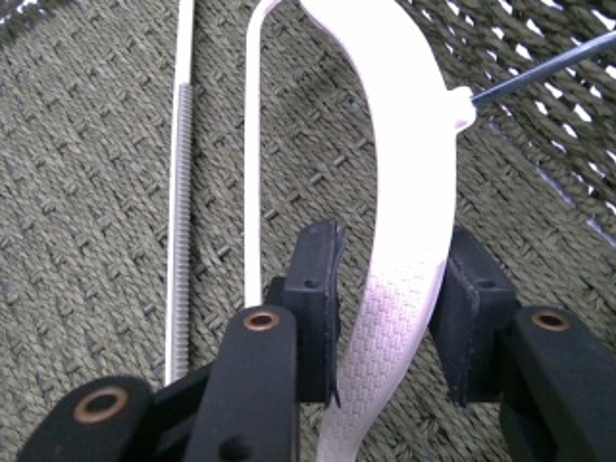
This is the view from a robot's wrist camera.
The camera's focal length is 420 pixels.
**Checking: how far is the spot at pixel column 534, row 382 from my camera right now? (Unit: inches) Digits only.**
2.3

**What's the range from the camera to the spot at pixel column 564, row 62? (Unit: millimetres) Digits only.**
105

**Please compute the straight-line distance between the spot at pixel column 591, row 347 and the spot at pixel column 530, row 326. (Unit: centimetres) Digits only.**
0.9

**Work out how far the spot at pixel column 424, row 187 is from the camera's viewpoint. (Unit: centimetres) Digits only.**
7.9

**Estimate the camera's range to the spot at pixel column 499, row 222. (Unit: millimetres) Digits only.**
158

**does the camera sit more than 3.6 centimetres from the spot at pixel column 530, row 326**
yes

